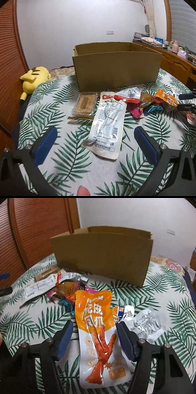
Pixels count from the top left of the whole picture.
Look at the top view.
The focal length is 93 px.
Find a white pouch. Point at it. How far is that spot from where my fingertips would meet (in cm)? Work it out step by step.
Where the fingertips would meet: pixel (95, 124), depth ≈ 13.1 cm
White pouch: pixel (107, 125), depth ≈ 18.1 cm
Ahead = object depth − fingertip depth = 18.1 − 13.1 = 5.0 cm
Right of the fingertips ≈ 2.4 cm
Down from the fingertips ≈ 1.6 cm
Straight-line distance = √(ahead² + right² + down²) = √(5.0² + 2.4² + 1.6²) = 5.8 cm
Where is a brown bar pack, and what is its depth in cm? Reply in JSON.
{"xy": [85, 104], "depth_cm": 23.1}
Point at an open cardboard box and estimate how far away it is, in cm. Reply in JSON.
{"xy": [116, 71], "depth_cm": 26.4}
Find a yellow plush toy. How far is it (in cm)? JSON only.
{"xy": [34, 78], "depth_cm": 70.4}
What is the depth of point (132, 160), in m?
0.135
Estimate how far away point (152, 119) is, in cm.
19.8
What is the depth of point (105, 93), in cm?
26.0
